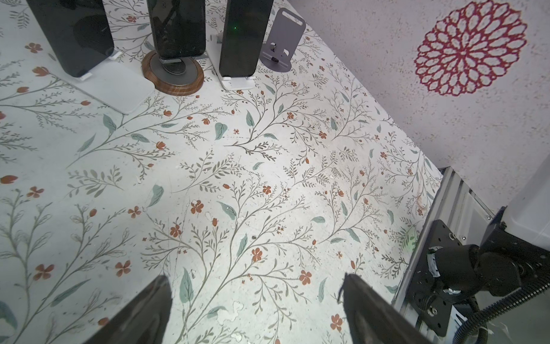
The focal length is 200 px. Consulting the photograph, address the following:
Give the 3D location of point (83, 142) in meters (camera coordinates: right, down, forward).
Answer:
(-0.230, -0.033, 0.223)

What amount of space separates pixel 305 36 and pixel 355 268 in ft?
1.780

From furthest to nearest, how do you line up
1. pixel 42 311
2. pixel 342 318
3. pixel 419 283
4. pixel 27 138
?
pixel 419 283 > pixel 342 318 > pixel 27 138 > pixel 42 311

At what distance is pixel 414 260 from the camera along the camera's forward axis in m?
0.378

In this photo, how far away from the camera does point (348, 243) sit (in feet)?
1.088

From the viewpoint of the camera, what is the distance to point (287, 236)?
0.950 ft

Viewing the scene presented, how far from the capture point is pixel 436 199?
1.601 ft

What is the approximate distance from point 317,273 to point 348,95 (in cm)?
41.6

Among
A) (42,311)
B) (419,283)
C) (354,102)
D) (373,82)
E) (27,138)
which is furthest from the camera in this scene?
(373,82)

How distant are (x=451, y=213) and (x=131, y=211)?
61.9 cm

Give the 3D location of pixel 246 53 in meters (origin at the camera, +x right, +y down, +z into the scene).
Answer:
(-0.049, -0.187, 0.335)

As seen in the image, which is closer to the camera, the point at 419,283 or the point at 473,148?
the point at 419,283

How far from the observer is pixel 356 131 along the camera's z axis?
1.549 feet

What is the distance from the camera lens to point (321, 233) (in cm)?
31.7

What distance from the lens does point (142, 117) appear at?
0.267m

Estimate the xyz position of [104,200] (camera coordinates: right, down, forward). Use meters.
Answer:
(-0.190, 0.030, 0.210)

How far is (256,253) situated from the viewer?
26.0cm

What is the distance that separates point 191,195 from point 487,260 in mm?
407

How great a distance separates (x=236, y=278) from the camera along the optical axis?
9.36 inches

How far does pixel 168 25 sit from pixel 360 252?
408mm

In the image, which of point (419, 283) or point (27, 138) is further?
point (419, 283)

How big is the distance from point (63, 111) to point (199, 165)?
0.565ft

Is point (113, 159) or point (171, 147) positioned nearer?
point (113, 159)
